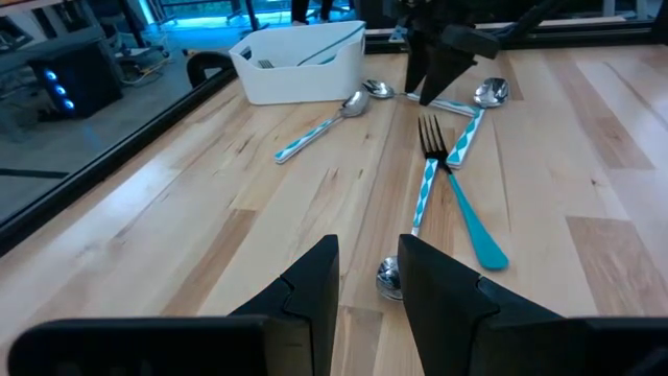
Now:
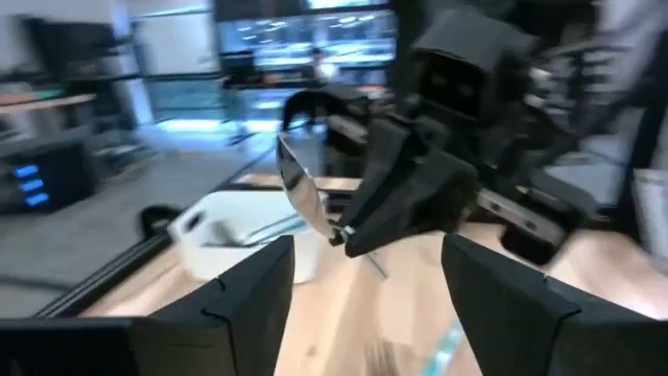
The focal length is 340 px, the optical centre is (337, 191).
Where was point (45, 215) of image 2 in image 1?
[82, 119]
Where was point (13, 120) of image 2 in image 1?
[22, 22]
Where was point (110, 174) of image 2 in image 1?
[132, 77]
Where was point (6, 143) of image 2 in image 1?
[22, 49]
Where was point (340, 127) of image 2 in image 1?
out of view
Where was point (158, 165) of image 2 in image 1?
[174, 66]
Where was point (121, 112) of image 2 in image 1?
[125, 11]
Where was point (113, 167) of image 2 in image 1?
[133, 69]
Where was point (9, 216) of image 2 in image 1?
[50, 123]
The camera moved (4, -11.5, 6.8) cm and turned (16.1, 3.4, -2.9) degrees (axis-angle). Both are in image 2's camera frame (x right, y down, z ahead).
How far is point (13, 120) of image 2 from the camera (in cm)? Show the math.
Same point in image 1: (22, 22)
Lens distortion: small
With the camera's turn undone = (22, 22) rotated by (-16.1, -3.4, 2.9) degrees = (23, 108)
Disparity in y = 108 - 120 = -12 px
Pixels from centre = 108 - 191 = -83 px
Depth = (focal length * move down - pixels from centre * move ahead) / disparity = (340 * (-11.5) - (-83) * 6.8) / (-12) = (-3910 - (-564.4)) / (-12) = -3345.6 / (-12) = 278.8 cm
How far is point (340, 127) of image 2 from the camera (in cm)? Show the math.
Same point in image 1: out of view, so can't triangulate
Depth ≈ 25.6 cm
